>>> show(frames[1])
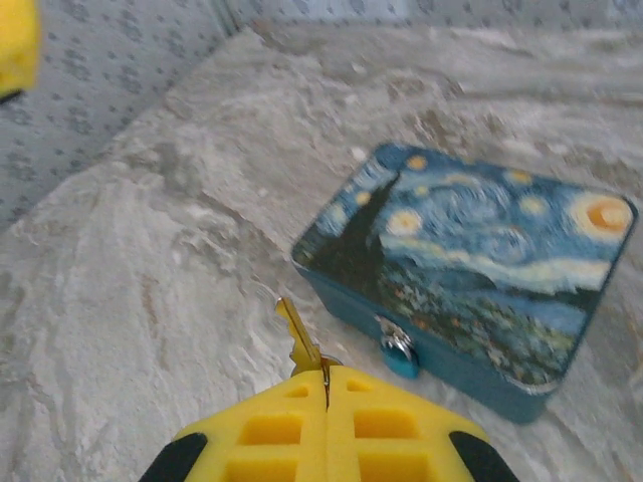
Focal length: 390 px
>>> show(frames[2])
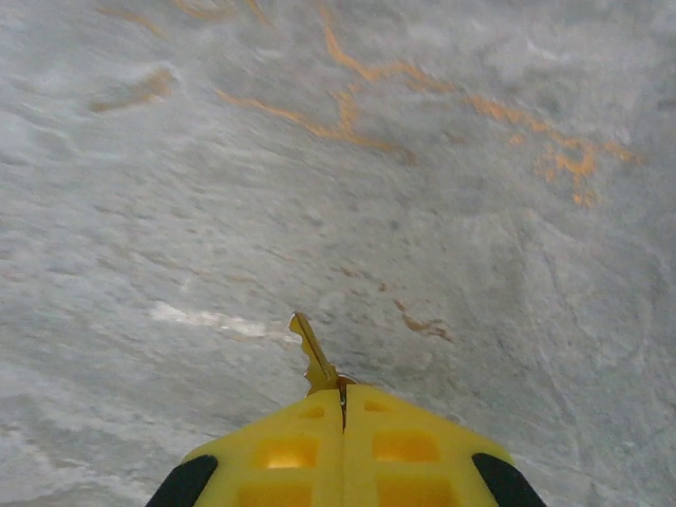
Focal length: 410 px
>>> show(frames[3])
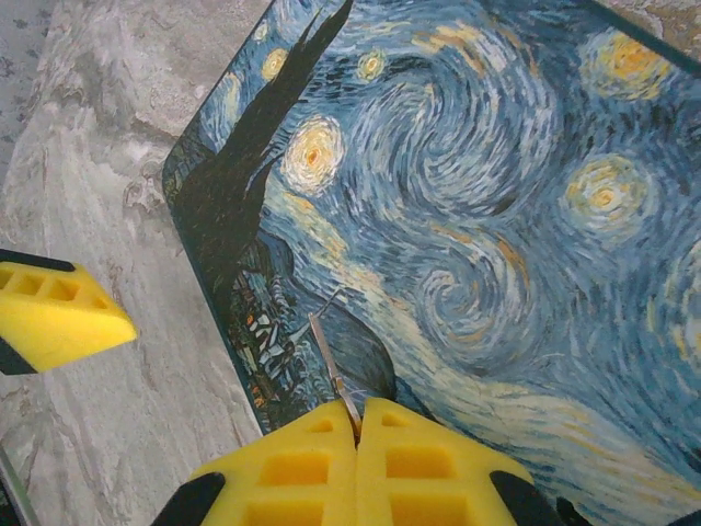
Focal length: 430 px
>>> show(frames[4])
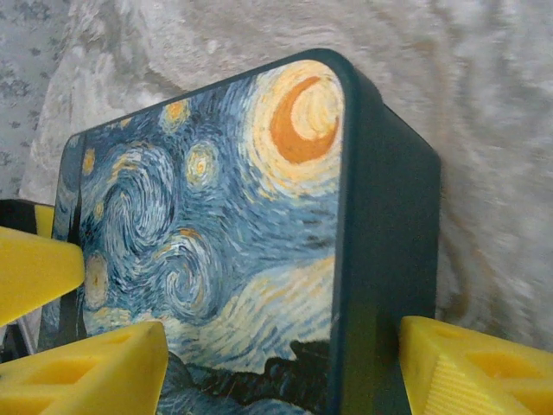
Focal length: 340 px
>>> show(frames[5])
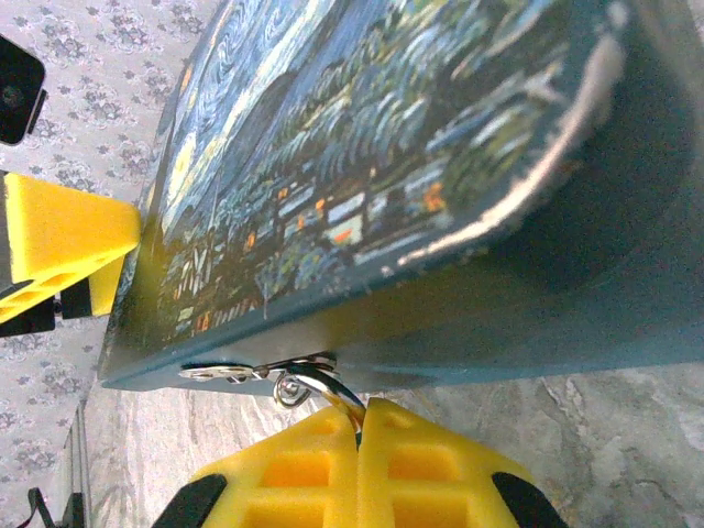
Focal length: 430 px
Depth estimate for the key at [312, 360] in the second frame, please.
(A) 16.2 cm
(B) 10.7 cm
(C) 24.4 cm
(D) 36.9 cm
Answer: B
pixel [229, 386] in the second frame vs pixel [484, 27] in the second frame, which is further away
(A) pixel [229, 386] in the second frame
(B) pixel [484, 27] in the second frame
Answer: A
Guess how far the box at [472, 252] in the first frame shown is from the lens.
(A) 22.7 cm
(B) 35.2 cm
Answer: A
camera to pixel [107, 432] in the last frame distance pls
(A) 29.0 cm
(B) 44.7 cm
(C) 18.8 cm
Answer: B
